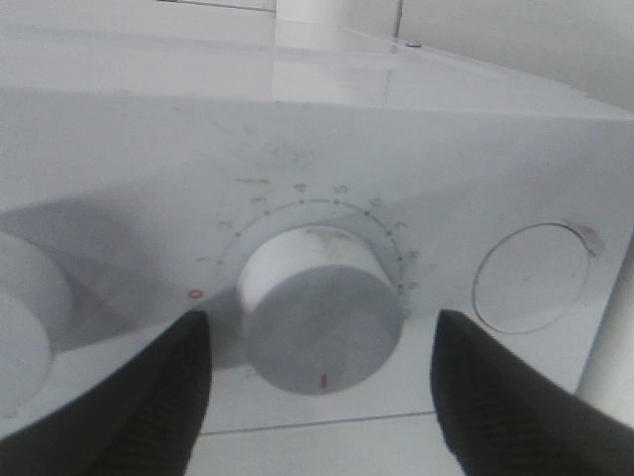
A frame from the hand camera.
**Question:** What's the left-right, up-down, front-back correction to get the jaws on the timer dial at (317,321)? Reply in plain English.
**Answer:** Getting the fingertips onto the timer dial at (317,321) requires moving 0.0 cm to the left, 1.2 cm up and 0.8 cm back.

